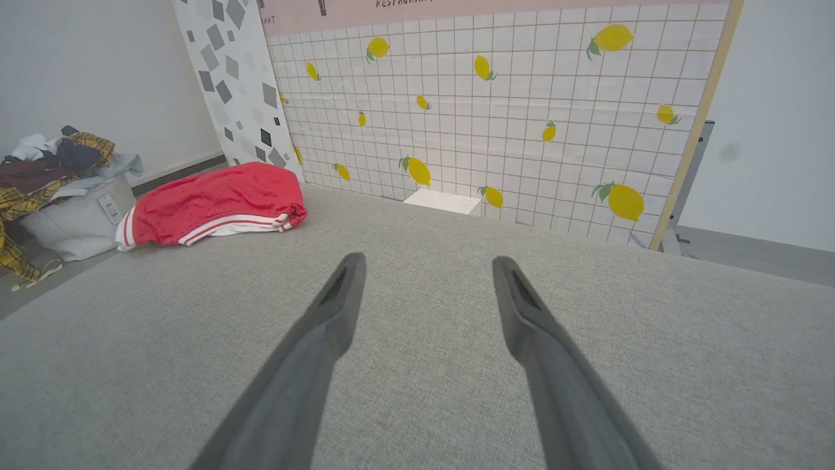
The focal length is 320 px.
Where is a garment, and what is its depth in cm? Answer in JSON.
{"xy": [236, 200], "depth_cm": 46.6}
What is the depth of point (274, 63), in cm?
113.4
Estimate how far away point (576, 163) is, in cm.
80.5
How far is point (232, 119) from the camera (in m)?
1.42
